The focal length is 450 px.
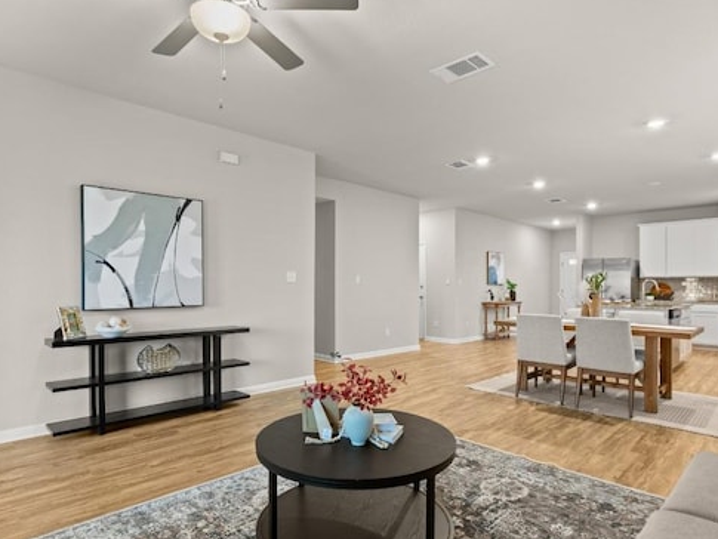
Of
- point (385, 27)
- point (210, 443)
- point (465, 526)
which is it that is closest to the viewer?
point (465, 526)

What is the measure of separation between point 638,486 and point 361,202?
5.21 metres

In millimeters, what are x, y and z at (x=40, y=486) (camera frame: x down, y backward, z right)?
(1255, -2521, -1842)

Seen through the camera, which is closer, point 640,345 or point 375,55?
point 375,55

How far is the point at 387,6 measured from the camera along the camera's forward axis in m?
2.55

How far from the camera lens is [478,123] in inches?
173

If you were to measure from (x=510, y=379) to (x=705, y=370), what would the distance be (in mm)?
3024

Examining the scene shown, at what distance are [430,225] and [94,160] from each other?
6837mm

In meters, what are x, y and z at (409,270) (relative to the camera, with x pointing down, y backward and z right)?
(0.02, -7.84, 0.86)

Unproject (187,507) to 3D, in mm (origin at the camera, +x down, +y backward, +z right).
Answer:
(1238, -2287, -895)

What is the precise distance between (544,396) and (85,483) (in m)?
4.08

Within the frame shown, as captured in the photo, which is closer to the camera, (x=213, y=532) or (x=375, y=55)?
(x=213, y=532)

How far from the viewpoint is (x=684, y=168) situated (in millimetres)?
5990

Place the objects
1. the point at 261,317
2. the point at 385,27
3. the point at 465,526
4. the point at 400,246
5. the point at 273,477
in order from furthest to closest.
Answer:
the point at 400,246
the point at 261,317
the point at 385,27
the point at 465,526
the point at 273,477

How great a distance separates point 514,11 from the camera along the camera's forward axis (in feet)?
8.52

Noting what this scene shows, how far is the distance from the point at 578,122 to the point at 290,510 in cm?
413

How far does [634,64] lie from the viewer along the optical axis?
320 cm

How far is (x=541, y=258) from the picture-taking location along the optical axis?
12033mm

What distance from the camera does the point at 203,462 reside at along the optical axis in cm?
289

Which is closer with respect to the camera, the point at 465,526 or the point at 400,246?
the point at 465,526

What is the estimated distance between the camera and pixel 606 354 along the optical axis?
4.06m

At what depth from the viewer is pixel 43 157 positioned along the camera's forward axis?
3.44 metres

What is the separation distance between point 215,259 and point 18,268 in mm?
1605
